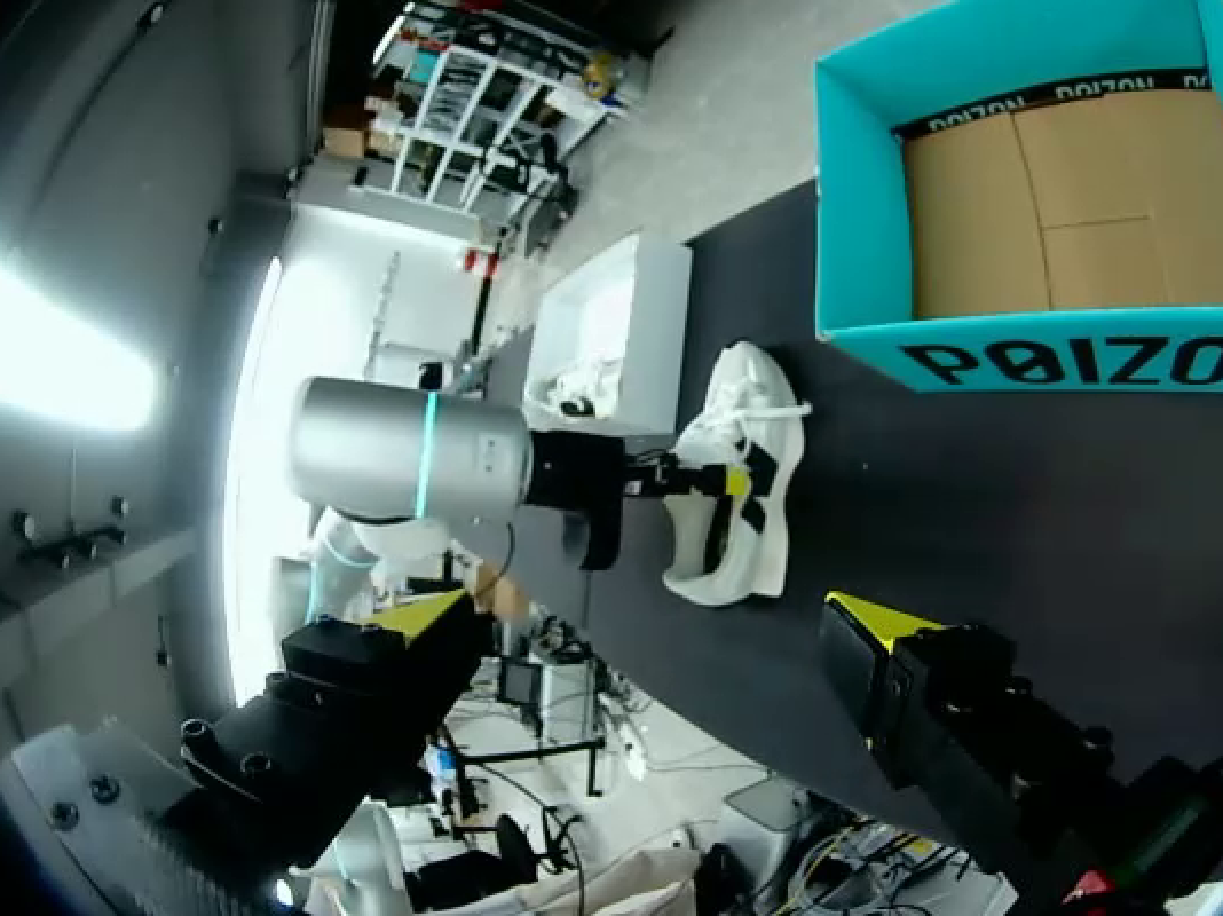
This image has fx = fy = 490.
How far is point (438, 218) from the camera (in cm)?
455.1
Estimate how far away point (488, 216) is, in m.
4.708
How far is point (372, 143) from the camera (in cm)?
351.4
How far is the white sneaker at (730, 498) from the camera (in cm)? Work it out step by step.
Real size ≈ 27.2 cm
Edge pixels: (715, 605), (753, 346)
Size in pixels = √((753 - 715)² + (605 - 346)²) = 262 px
Distance = focal length · real size / size in pixels = 490 · 27.2 / 262 = 50.9 cm
